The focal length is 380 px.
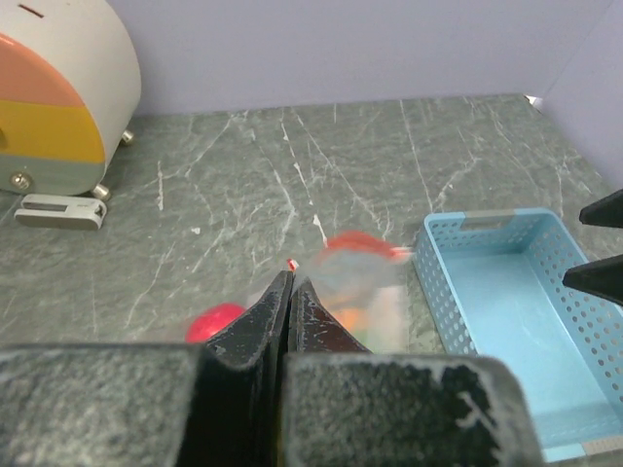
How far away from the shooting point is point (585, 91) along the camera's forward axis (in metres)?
0.81

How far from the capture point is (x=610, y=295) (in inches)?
10.00

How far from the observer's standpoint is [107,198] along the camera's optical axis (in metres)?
0.55

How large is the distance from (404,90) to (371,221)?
35.9cm

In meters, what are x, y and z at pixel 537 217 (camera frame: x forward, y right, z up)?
(0.545, 0.328, 0.027)

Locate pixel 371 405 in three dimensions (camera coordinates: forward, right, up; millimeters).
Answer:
(32, 5, -14)

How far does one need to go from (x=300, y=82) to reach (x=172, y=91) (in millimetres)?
229

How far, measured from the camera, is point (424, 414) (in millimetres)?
32

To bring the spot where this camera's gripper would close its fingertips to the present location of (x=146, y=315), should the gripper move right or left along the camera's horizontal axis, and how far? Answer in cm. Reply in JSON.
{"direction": "left", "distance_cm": 20.1}

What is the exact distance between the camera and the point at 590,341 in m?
0.49

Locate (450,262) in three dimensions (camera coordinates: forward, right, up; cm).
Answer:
(56.8, 20.9, -3.9)

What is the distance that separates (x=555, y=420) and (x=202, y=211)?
1.750 ft

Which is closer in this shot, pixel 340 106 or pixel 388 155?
pixel 388 155

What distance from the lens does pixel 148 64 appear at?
60.5 centimetres

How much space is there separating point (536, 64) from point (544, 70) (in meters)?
0.03

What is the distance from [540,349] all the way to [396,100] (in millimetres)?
548

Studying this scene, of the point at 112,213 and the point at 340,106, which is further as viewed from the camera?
the point at 340,106

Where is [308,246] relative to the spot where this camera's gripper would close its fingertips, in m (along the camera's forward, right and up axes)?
(0.405, -0.005, 0.004)

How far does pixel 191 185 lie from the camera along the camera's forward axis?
0.59m

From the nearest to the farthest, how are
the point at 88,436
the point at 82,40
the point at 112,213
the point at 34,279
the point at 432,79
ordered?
1. the point at 88,436
2. the point at 82,40
3. the point at 34,279
4. the point at 112,213
5. the point at 432,79

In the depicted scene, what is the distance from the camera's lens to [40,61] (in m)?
0.37

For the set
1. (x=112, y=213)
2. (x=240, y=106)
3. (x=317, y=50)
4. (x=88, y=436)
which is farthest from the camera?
(x=240, y=106)

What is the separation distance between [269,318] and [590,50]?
3.272 feet

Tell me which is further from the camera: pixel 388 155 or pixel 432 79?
pixel 432 79

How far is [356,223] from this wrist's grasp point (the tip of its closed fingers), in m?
0.45

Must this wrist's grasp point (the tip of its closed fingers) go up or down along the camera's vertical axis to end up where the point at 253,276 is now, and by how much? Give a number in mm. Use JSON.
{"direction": "down", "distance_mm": 36}

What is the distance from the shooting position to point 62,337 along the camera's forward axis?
434 mm
